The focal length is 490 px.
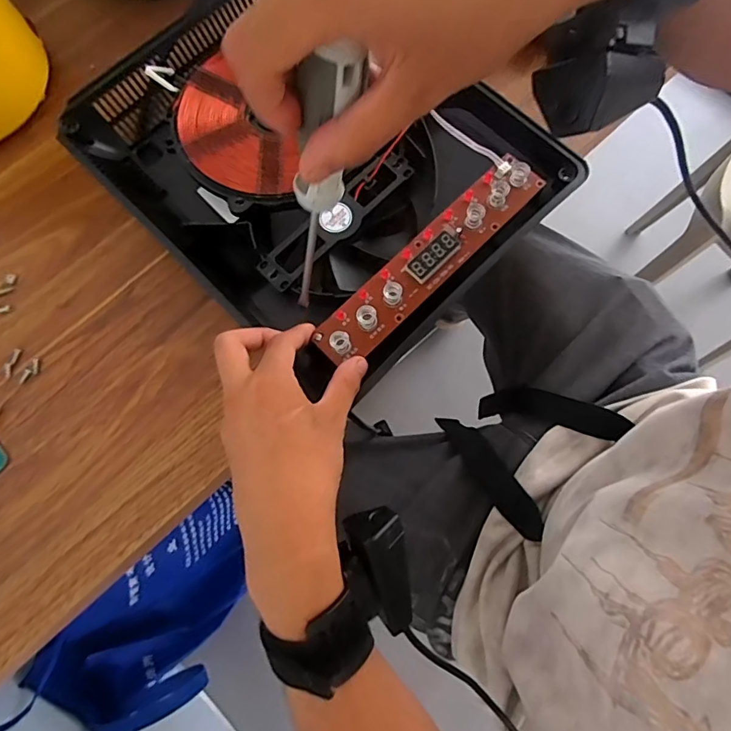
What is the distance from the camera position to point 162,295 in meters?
0.414

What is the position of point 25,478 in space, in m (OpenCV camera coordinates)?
(-0.257, 0.085, 0.389)

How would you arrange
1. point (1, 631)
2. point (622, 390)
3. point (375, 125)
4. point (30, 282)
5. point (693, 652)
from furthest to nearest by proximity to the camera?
point (622, 390), point (30, 282), point (1, 631), point (693, 652), point (375, 125)

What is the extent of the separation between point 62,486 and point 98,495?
0.029 metres

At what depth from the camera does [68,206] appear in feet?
1.451

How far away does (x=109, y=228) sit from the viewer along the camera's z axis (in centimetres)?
43.3

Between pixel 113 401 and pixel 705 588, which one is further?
pixel 113 401

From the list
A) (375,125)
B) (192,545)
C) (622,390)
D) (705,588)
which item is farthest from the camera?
(192,545)

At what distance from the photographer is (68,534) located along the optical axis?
0.376 meters

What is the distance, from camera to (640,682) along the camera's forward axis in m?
0.224

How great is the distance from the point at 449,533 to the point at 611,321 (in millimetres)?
288

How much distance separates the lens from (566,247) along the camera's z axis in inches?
22.86

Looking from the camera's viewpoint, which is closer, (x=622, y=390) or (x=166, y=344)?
(x=166, y=344)

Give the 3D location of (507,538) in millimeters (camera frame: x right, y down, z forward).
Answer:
(136, 163, 458)

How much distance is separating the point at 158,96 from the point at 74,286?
182mm

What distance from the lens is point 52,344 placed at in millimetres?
412

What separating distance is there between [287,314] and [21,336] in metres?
0.222

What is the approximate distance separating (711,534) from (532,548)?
8.74 inches

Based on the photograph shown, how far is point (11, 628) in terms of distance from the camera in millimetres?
363

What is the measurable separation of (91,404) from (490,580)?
0.378 metres

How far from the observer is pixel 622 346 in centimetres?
50.4

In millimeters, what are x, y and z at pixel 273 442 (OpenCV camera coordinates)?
(-48, 40, 262)
